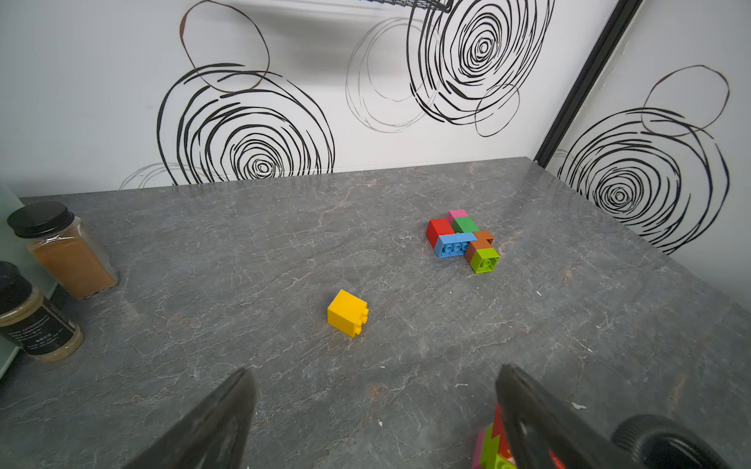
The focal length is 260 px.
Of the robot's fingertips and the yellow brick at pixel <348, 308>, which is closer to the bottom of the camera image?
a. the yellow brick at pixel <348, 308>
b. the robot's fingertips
b
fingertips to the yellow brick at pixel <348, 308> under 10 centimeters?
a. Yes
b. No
b
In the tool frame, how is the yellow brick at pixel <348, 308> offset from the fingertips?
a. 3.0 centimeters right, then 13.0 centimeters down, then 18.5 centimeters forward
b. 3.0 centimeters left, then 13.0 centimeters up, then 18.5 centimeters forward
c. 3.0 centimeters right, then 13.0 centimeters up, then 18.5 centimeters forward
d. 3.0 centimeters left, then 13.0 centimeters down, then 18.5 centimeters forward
d
